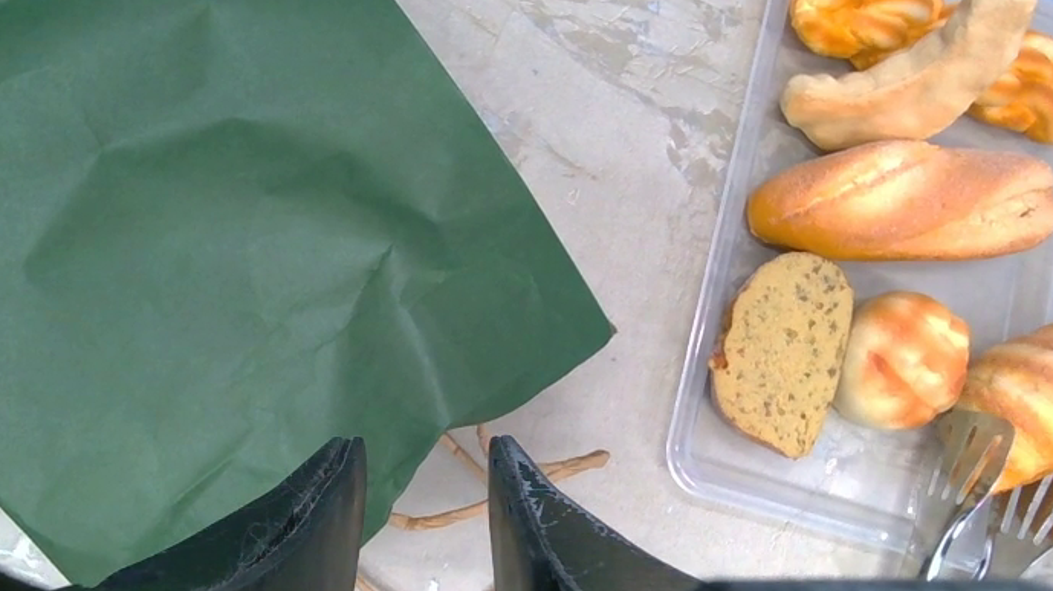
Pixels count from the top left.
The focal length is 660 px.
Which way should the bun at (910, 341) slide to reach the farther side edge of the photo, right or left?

left

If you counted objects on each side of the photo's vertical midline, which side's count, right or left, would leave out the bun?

left

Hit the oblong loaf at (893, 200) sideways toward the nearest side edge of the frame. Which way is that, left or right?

right

